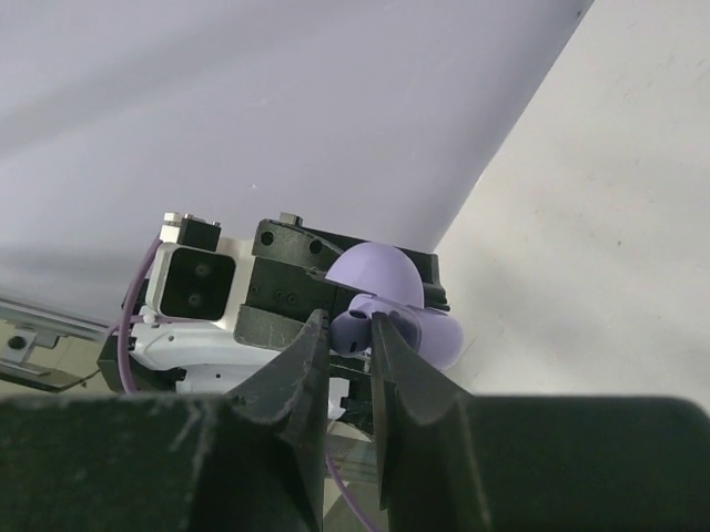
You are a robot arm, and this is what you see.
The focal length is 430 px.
A string stretched from the surface at (570, 143) to the surface at (2, 129) would measure 29.9 in.
A string stretched from the surface at (254, 39) to the surface at (602, 222) would measure 20.3 in.
A string stretched from the surface at (658, 237) to the surface at (204, 278) would measure 15.6 in.
